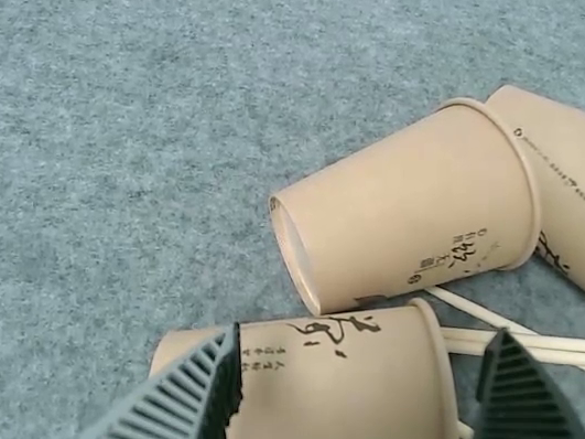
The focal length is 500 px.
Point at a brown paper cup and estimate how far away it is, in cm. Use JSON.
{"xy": [344, 425], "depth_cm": 13.0}
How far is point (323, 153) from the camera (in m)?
0.249
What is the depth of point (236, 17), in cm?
29.2
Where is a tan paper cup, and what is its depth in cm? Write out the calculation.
Location: (432, 205)
Edge pixels: (291, 275), (526, 162)
Apparent size = sqrt((526 - 291)**2 + (275 - 162)**2) = 261 px
Physical size ~ 9.7 cm
Distance from the camera = focal length * physical size / apparent size = 500 * 9.7 / 261 = 18.6 cm
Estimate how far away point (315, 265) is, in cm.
16.7
